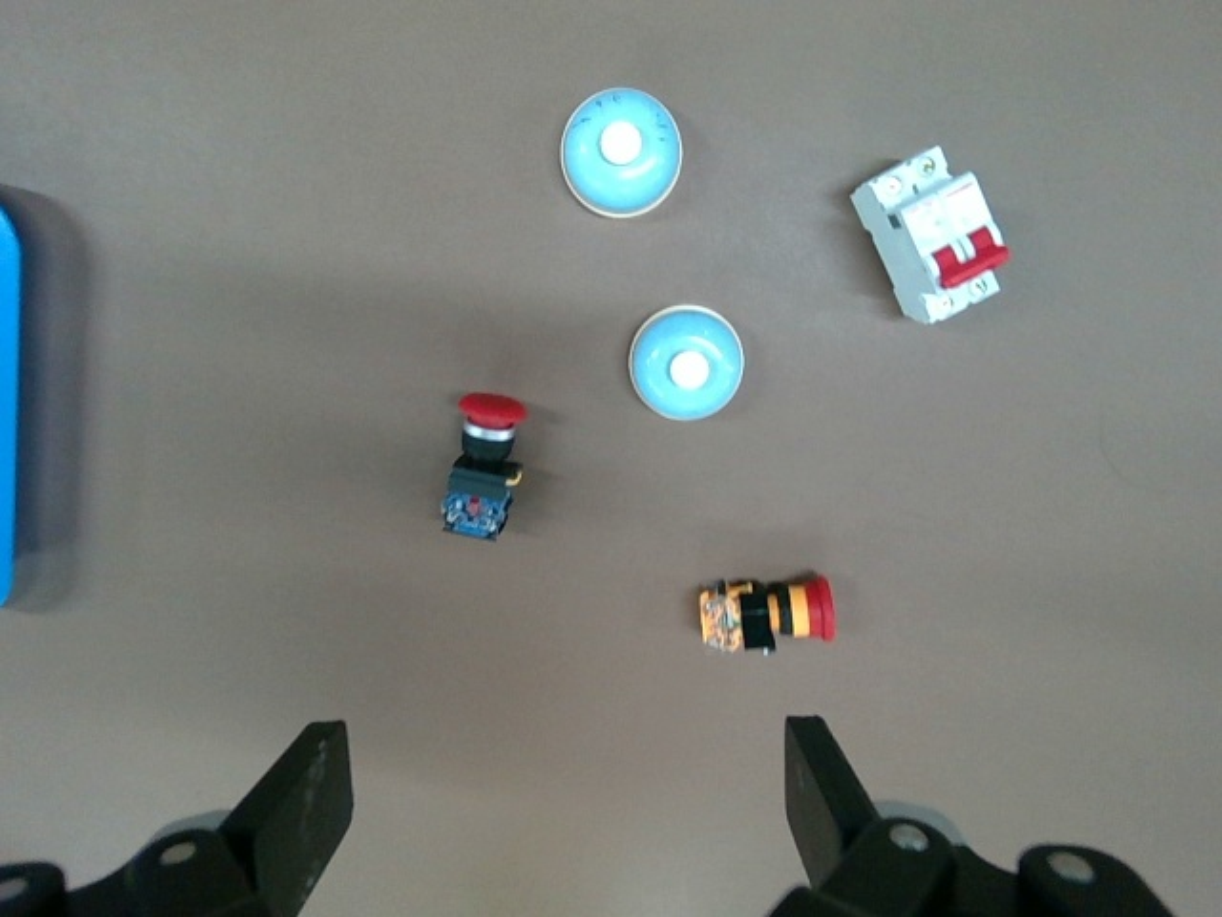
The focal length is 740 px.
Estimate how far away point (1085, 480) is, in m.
0.426
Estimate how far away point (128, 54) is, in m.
0.394
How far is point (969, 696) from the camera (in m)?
0.464
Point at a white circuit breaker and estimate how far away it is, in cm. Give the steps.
Position in the image: (927, 218)
Edge pixels: (901, 162), (967, 306)
Apparent span = √((967 − 901)² + (306 − 162)²) = 158 px
Actual span ≈ 7.7 cm
Depth = focal length × actual span ÷ apparent span = 740 × 7.7 ÷ 158 = 36.1 cm
